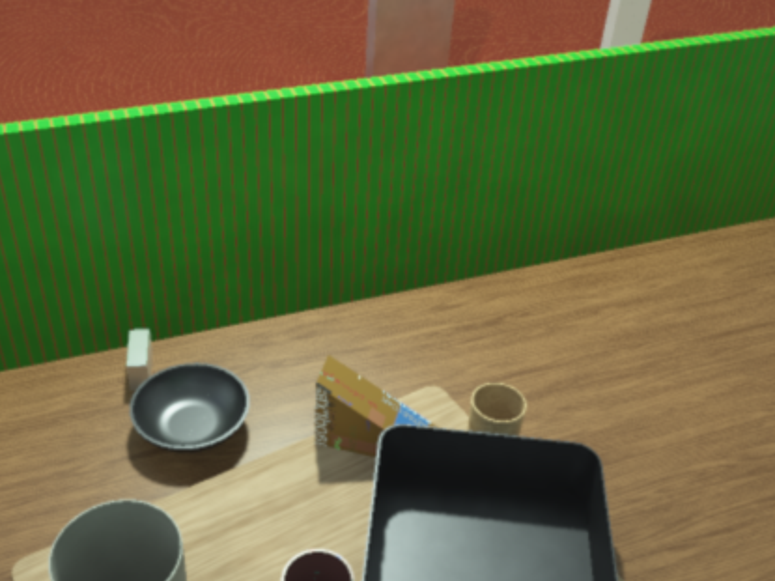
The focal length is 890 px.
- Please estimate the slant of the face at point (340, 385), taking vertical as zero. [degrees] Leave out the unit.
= 60
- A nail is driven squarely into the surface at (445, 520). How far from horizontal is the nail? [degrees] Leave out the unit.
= 90
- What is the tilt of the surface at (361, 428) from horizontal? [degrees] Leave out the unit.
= 89
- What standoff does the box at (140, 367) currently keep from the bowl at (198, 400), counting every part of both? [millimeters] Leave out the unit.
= 13
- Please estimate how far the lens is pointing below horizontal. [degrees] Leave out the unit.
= 38
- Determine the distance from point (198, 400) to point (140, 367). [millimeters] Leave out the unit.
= 70
